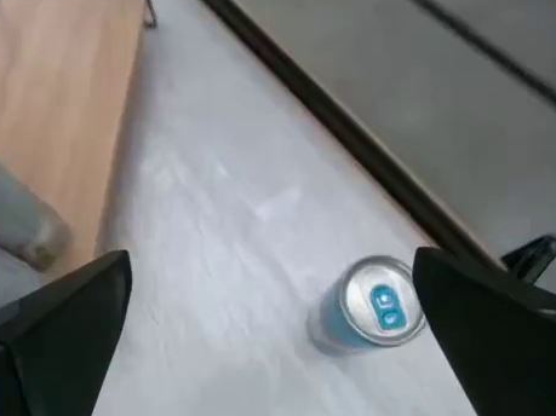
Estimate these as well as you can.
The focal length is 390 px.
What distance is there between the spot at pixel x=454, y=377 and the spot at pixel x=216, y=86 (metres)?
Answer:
0.383 m
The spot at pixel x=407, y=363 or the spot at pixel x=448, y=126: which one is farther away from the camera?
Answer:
the spot at pixel x=448, y=126
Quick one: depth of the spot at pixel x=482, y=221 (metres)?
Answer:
1.354 m
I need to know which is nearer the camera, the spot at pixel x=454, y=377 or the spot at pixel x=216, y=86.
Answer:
the spot at pixel x=454, y=377
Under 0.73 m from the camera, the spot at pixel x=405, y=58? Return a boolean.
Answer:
false
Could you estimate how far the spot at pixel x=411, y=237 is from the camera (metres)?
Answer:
0.399 m
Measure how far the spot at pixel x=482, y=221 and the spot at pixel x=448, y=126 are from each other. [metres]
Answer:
0.383 m
